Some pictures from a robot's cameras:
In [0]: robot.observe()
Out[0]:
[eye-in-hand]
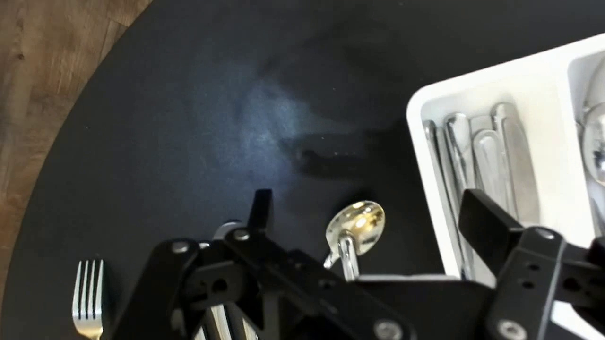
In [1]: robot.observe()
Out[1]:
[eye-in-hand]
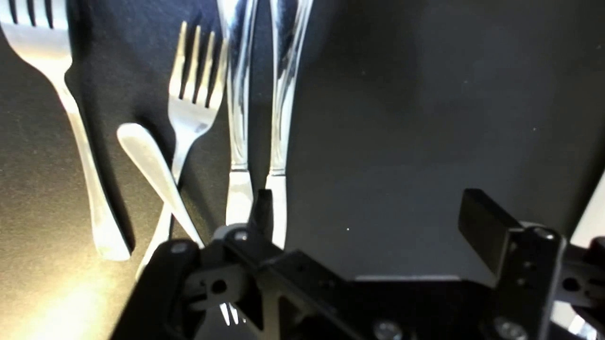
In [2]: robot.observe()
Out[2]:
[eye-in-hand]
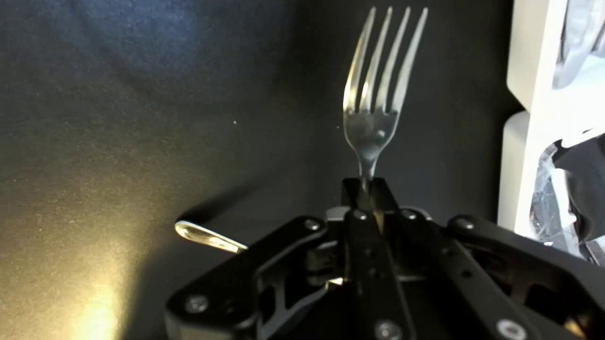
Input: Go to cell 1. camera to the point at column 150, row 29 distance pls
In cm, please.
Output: approximately 15.7 cm
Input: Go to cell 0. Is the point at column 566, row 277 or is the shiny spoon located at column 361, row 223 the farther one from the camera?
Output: the shiny spoon located at column 361, row 223
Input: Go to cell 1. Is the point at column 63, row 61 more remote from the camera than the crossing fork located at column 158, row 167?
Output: no
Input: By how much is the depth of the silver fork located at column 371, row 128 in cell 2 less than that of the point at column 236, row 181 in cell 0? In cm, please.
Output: 13.2 cm
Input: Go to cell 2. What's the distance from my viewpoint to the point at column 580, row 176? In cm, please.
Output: approximately 22.0 cm
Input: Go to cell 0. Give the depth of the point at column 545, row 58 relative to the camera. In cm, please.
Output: approximately 22.6 cm
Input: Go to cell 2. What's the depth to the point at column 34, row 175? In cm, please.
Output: approximately 19.3 cm
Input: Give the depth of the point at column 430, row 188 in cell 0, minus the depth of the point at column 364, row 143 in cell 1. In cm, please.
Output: 3.8 cm
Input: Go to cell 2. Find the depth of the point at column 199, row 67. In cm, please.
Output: approximately 17.3 cm
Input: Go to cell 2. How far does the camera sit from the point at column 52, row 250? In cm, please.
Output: approximately 22.6 cm
